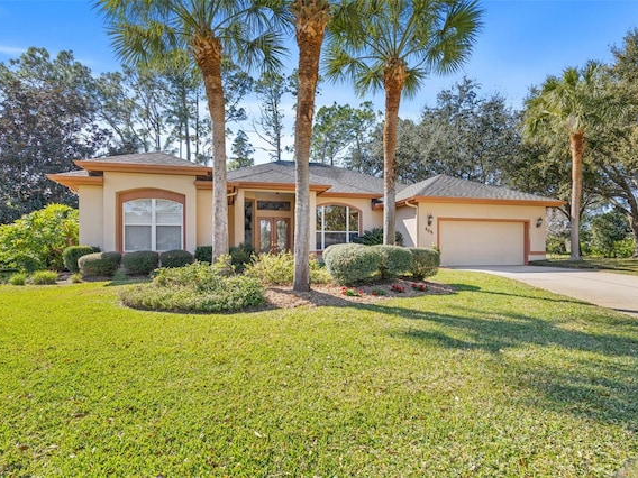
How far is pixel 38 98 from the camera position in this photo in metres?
25.0

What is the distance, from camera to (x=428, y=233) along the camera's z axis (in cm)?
1626

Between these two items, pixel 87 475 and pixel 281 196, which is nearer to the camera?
pixel 87 475

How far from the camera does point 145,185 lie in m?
13.4

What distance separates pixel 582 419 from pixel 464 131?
90.9ft

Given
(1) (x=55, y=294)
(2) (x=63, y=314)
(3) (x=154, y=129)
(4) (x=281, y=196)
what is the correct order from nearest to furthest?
(2) (x=63, y=314)
(1) (x=55, y=294)
(4) (x=281, y=196)
(3) (x=154, y=129)

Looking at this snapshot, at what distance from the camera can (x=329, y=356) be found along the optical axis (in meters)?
4.46

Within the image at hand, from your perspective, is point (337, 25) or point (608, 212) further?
point (608, 212)

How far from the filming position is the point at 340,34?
9714 mm

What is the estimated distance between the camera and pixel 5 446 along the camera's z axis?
8.95ft

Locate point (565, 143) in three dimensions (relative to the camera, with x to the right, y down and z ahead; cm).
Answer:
(1427, -556, 1981)

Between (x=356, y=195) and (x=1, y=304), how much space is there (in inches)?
533

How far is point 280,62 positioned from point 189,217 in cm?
670

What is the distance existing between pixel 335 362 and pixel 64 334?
4.15m

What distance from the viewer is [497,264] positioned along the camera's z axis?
17186 mm

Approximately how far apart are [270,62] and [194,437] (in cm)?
1054

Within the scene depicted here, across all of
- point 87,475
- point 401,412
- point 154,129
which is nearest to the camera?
point 87,475

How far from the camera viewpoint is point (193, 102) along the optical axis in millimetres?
31710

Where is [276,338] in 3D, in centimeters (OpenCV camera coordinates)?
(-62, 147, 516)

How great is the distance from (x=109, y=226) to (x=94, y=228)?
3.37 feet

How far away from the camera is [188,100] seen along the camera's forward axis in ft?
103

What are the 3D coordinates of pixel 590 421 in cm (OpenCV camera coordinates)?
(239, 160, 301)

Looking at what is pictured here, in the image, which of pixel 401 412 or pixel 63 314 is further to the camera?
pixel 63 314
